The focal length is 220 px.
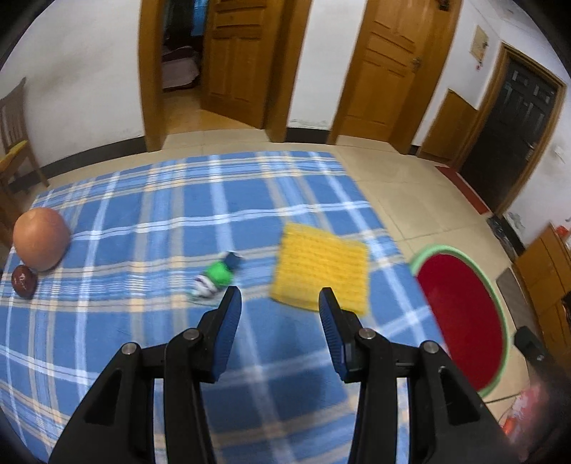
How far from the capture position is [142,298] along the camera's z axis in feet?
0.495

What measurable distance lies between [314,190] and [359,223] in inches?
2.71

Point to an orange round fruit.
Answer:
(41, 239)

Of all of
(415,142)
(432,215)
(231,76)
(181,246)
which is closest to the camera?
(181,246)

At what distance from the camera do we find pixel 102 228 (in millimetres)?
184

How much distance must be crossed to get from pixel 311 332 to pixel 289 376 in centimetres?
3.9

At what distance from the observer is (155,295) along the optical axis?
0.511ft

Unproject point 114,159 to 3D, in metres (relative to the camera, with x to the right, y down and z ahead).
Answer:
(-1.206, -0.547, 1.151)

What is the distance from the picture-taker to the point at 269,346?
14.8cm

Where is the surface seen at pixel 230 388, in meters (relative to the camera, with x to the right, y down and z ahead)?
(-0.037, 0.107, 0.123)

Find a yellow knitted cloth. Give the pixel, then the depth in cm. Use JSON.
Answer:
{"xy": [319, 271], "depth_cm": 17.7}

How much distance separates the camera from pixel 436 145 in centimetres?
184.8

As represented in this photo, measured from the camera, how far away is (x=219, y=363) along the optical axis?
7.0 cm

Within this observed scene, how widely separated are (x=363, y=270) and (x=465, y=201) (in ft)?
7.428

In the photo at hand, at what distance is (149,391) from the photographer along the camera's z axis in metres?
0.054

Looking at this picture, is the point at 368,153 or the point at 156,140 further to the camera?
the point at 368,153

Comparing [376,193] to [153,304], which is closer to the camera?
[153,304]

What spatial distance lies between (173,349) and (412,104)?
2345 millimetres

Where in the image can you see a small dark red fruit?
(24,281)

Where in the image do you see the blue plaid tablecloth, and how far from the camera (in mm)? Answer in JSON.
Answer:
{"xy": [143, 221], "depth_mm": 199}

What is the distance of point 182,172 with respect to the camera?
256mm
